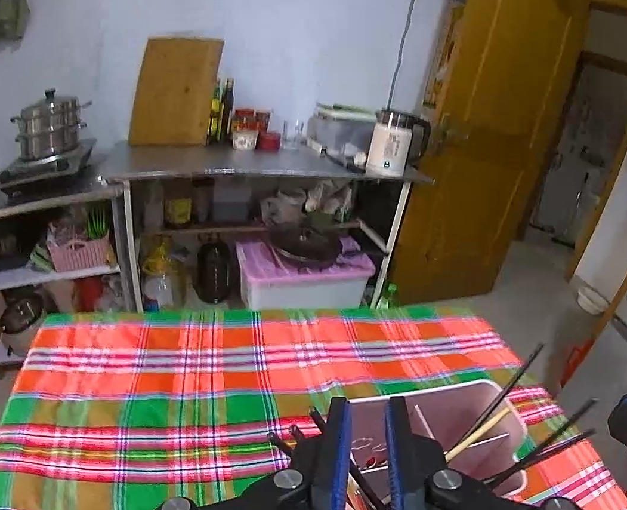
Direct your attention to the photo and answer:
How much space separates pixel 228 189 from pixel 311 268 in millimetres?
478

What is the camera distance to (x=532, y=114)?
4.998ft

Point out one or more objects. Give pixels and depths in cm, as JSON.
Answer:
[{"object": "pink divided utensil holder", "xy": [481, 400], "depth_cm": 27.7}, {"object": "plaid tablecloth", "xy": [167, 372], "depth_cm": 42.0}, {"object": "wooden door", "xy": [495, 134], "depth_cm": 151.7}, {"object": "dark chopstick", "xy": [365, 488], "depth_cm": 19.2}]

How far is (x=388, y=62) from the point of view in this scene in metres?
1.548

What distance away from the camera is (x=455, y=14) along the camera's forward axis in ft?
4.680

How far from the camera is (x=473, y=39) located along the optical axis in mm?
1233

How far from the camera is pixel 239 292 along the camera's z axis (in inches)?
68.35

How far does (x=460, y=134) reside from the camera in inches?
56.59

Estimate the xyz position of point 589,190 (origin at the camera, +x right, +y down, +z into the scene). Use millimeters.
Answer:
(2923, -834, 3135)

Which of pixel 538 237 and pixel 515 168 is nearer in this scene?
pixel 515 168

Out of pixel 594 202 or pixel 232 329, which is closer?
pixel 232 329

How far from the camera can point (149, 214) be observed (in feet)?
4.464

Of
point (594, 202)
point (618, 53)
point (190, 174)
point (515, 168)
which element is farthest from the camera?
point (594, 202)

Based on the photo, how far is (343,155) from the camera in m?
1.452

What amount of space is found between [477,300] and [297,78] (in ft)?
5.233

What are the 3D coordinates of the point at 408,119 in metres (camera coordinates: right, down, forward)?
(0.328, -0.507, 1.258)

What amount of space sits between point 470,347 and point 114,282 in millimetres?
1239

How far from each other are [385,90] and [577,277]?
228.2cm
